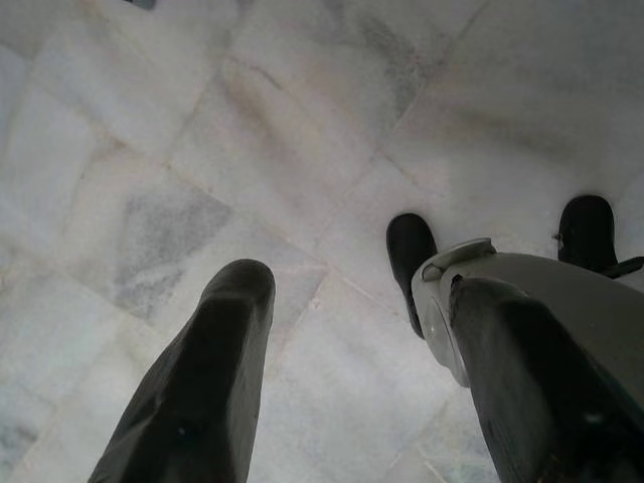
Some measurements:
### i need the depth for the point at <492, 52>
59 centimeters.

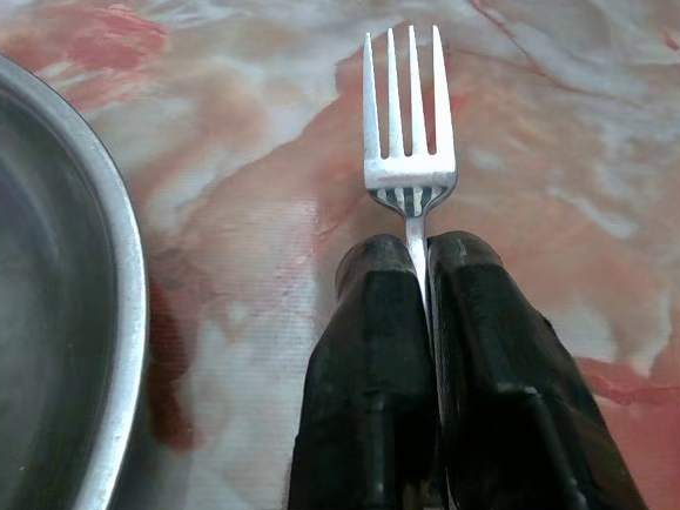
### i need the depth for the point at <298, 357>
12 centimeters.

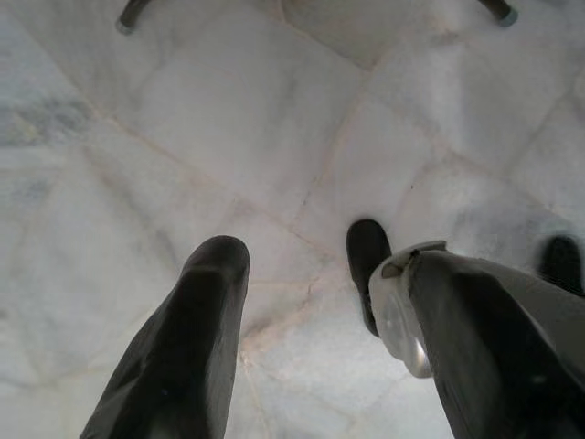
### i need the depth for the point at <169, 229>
66 centimeters.

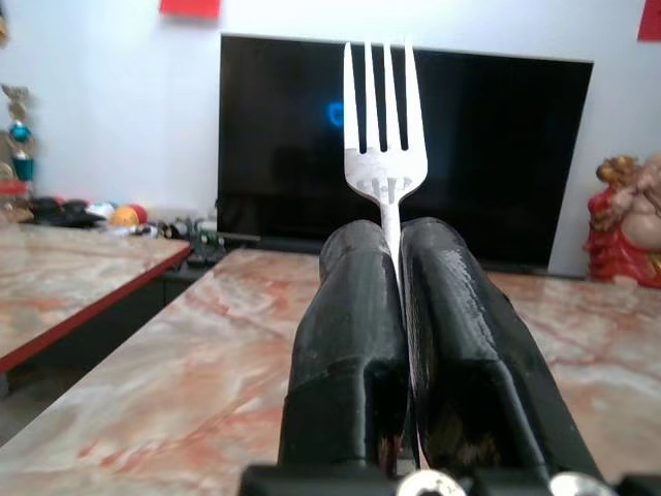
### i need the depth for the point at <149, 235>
139 centimeters.

